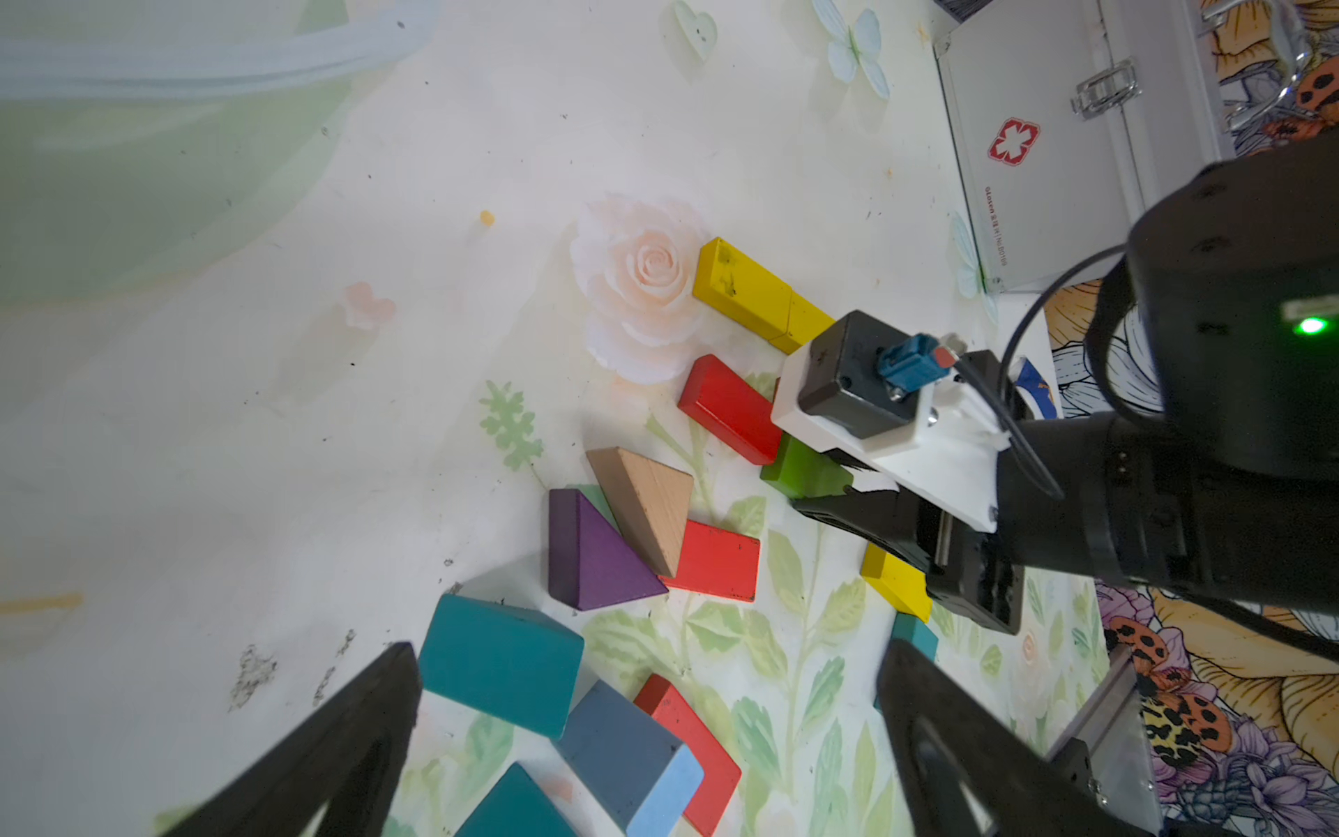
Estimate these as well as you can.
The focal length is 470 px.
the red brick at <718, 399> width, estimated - 0.032 metres
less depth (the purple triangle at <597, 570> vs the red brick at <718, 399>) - the purple triangle
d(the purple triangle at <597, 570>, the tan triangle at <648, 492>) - 0.036 metres
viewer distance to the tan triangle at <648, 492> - 0.195 metres
